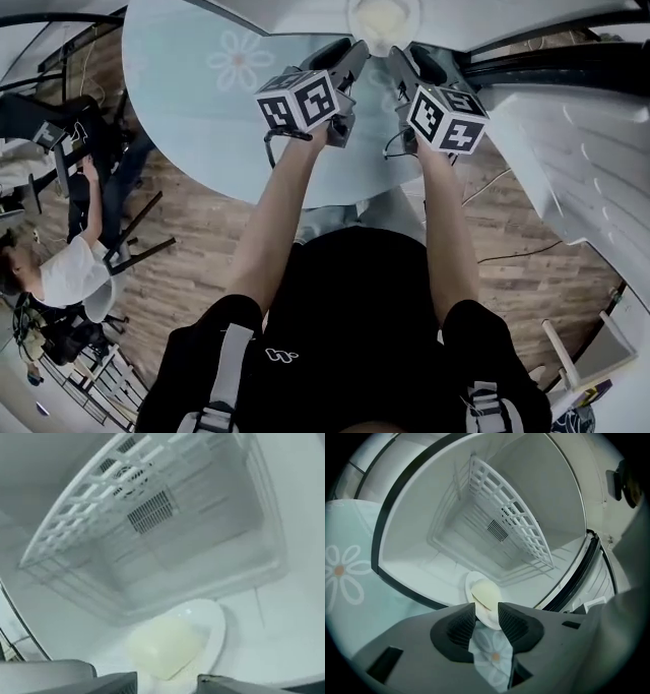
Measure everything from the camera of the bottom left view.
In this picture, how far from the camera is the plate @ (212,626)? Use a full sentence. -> The range from the camera to the plate @ (212,626) is 16.1 cm.
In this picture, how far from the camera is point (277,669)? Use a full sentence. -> The range from the camera to point (277,669) is 9.6 cm.
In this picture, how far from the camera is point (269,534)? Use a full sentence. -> The range from the camera to point (269,534) is 23.2 cm.
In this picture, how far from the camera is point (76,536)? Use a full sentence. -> The range from the camera to point (76,536) is 27.7 cm.
